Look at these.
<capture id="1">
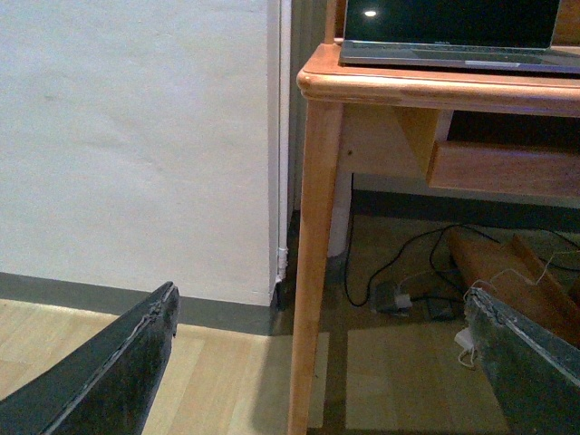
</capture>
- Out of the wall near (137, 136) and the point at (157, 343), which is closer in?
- The point at (157, 343).
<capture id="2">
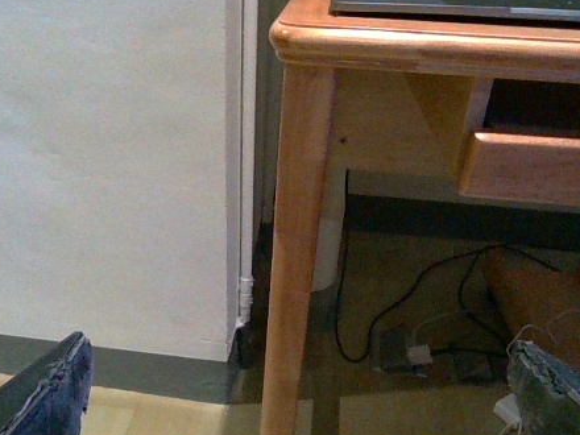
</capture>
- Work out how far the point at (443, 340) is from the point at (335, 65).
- 0.959 m.
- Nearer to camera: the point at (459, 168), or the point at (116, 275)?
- The point at (459, 168).
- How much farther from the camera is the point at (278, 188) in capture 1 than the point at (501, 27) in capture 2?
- 0.451 m.
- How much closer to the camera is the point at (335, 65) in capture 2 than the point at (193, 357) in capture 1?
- 0.568 m.
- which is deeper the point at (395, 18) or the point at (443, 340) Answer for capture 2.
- The point at (443, 340).
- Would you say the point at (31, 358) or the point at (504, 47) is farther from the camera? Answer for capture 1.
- The point at (31, 358).
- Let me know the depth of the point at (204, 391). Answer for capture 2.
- 0.999 m.
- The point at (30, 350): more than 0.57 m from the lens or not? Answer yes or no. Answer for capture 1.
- Yes.
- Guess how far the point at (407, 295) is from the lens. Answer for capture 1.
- 1.116 m.
